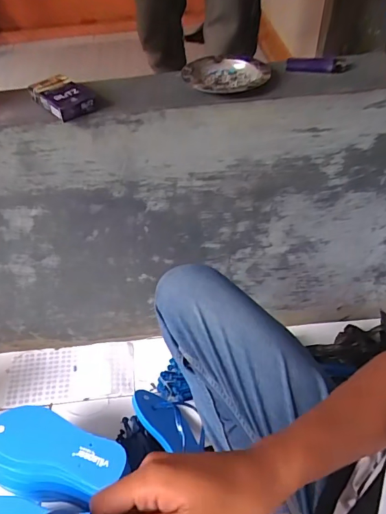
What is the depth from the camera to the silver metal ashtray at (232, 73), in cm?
56.9
